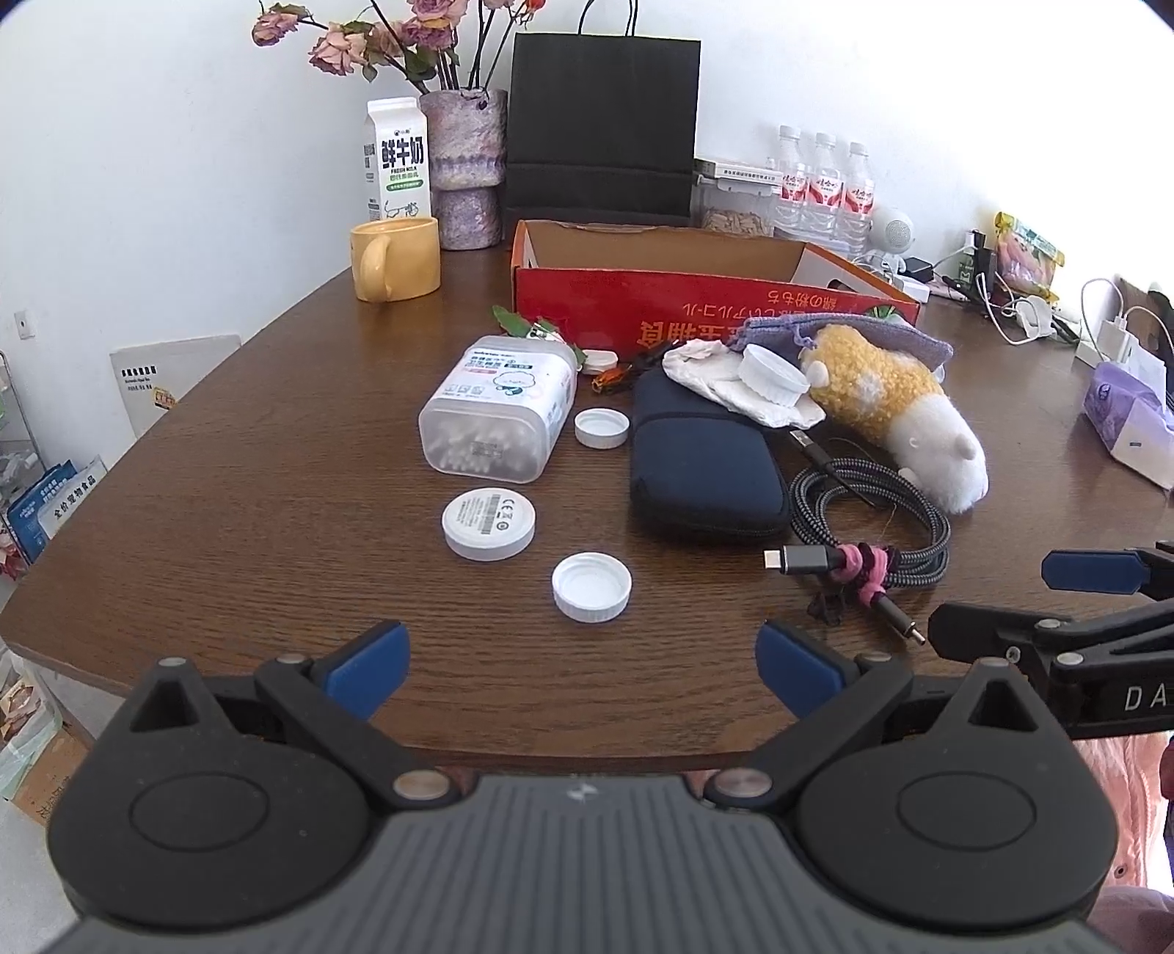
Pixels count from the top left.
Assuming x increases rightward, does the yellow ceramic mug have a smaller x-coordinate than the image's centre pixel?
yes
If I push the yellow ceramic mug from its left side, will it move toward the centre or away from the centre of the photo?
toward the centre
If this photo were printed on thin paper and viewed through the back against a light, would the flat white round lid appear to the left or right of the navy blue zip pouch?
right
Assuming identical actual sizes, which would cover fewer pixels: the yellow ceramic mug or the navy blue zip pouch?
the yellow ceramic mug
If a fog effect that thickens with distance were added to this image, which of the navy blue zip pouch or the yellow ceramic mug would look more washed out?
the yellow ceramic mug
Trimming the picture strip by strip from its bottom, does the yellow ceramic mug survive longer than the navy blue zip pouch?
yes
